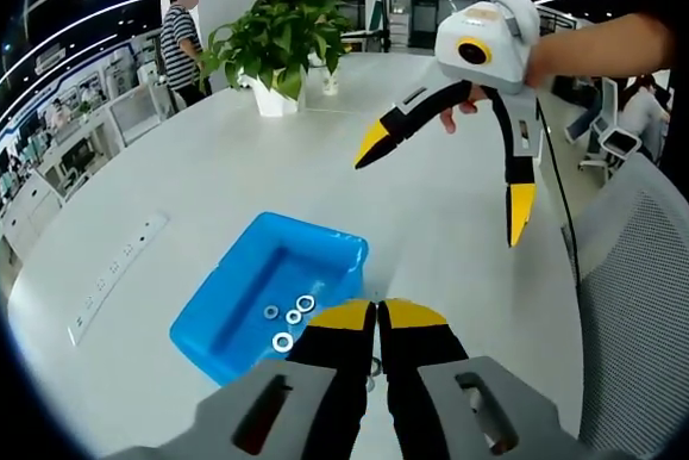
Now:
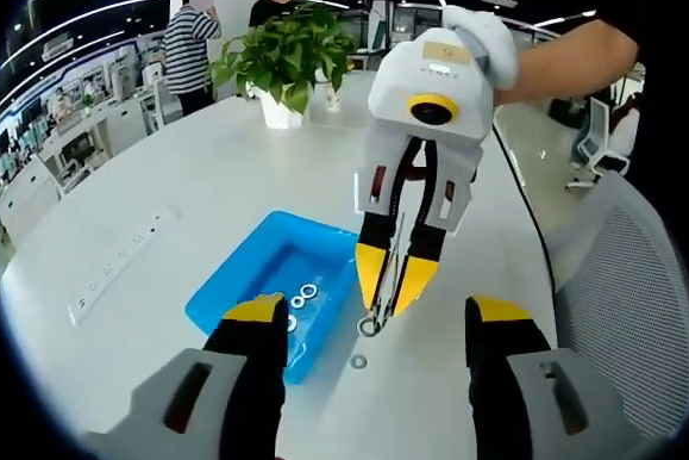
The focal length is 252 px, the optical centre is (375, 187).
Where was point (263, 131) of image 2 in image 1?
[257, 121]
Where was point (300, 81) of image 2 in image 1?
[292, 65]
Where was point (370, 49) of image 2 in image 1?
[368, 30]
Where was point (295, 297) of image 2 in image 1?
[291, 311]
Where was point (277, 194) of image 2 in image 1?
[271, 190]
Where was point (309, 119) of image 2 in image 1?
[305, 105]
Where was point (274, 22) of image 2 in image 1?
[262, 6]
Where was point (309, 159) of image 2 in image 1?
[306, 147]
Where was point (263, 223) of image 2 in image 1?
[251, 226]
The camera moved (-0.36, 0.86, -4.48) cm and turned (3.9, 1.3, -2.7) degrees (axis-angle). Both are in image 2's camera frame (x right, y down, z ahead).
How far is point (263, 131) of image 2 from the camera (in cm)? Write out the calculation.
Match in image 1: (257, 121)
Lens distortion: too large to triangulate
Depth by eye ~ 63.6 cm
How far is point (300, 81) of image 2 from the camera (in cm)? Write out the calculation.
Match in image 1: (292, 65)
Lens distortion: too large to triangulate
Depth by eye ~ 53.4 cm
